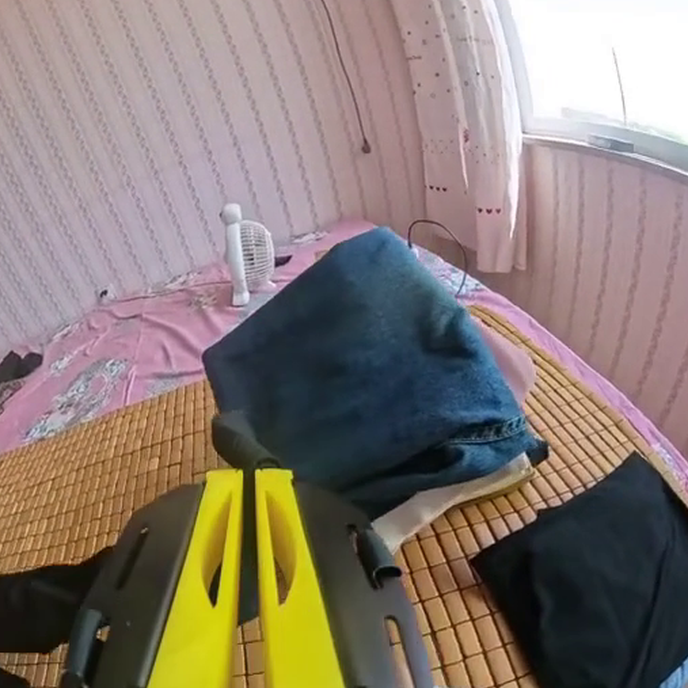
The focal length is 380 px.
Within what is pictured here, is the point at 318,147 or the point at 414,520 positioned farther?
the point at 318,147

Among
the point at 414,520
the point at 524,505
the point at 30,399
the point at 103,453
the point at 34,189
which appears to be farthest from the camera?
the point at 34,189

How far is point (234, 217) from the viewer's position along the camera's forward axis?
4.613ft

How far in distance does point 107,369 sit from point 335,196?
67.04 inches

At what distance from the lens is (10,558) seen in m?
0.525

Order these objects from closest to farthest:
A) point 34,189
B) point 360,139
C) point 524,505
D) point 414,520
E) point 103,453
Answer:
point 414,520
point 524,505
point 103,453
point 34,189
point 360,139

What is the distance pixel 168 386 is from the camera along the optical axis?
3.406 ft

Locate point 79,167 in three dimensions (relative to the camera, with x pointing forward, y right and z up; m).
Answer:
(1.775, -1.363, 1.122)

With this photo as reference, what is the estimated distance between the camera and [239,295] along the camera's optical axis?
141.9 cm

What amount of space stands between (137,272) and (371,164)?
5.099 ft

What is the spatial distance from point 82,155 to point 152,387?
165.4cm

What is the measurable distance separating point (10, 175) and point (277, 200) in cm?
157.6

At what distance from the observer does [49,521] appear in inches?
24.42

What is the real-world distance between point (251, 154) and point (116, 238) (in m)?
0.920

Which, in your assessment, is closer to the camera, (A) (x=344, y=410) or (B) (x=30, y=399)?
(A) (x=344, y=410)

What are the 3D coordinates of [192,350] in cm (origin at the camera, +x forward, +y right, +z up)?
(121.2, -49.8, -0.6)

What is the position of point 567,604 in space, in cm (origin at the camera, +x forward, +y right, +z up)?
(37.1, 30.7, -28.6)

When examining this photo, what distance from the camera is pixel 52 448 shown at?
878 mm

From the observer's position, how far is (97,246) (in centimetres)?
198.2

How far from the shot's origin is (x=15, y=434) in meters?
0.991

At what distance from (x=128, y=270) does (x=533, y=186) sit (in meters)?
2.272

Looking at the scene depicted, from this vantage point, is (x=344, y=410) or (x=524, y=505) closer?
(x=344, y=410)

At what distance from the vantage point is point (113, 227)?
197.8 centimetres
